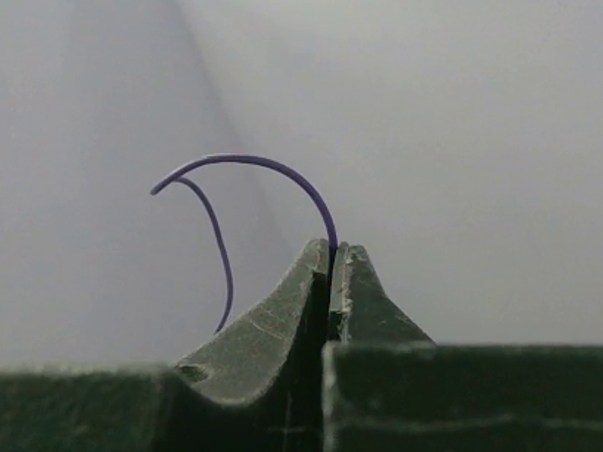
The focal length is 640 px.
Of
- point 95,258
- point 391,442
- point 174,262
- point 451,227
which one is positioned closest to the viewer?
point 391,442

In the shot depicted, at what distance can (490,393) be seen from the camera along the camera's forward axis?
0.03m

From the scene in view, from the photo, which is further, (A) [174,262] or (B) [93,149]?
(A) [174,262]

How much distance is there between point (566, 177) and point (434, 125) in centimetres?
16.9

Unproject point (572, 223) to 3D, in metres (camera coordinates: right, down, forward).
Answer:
(0.310, -0.003, 0.704)

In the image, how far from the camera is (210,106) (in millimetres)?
1023

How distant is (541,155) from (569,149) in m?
0.03

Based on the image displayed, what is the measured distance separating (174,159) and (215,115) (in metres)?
0.10

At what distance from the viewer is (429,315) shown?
36.94 inches

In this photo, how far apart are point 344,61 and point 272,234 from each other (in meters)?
0.39

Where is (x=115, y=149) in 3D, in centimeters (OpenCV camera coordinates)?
(-25.8, -10.9, 91.9)

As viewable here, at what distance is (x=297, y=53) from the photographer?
2.790 feet

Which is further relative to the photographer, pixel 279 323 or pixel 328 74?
pixel 328 74

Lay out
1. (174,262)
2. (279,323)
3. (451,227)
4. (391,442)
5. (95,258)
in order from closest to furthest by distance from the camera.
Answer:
(391,442) → (279,323) → (451,227) → (95,258) → (174,262)

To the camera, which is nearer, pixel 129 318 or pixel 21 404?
pixel 21 404

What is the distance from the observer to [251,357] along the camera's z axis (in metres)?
0.08

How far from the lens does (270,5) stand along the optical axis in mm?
837

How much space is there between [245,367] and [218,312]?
0.96 m

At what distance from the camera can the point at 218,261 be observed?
40.53 inches

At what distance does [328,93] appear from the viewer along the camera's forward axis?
0.85 meters

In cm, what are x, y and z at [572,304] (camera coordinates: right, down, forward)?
(33.2, 9.6, 76.1)

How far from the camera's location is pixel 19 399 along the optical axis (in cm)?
3.5

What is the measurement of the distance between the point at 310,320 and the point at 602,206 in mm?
657
